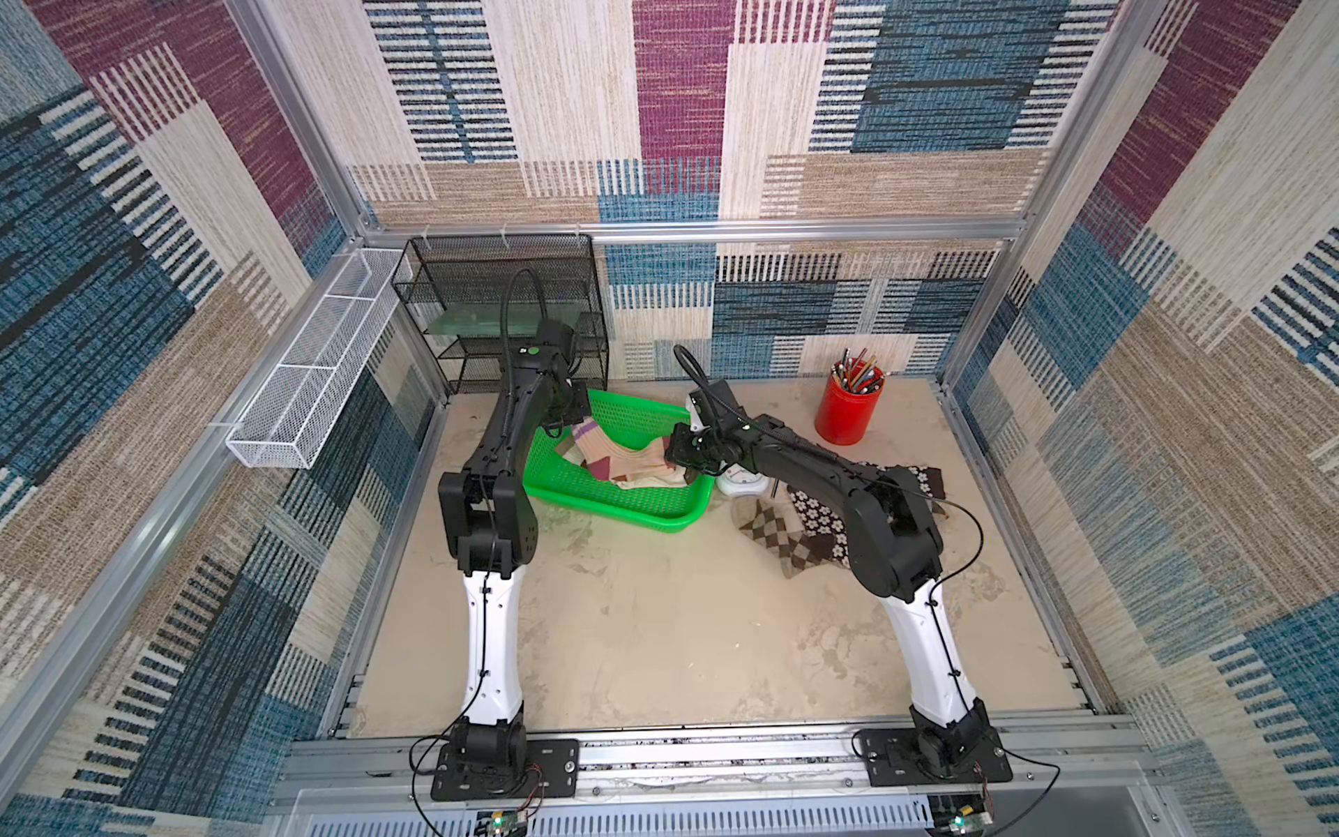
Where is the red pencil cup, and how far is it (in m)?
(846, 402), 1.010 m
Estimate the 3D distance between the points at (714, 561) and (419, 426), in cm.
72.6
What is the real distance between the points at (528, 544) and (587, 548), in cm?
33.8
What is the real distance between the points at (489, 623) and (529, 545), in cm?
10.1
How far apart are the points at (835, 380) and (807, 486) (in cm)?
41.0
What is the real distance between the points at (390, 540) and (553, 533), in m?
0.33
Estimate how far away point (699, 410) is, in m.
0.82
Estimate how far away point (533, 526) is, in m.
0.67
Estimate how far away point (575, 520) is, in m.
1.01
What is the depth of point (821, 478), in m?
0.64
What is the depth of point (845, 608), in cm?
89.4
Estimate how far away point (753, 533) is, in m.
0.97
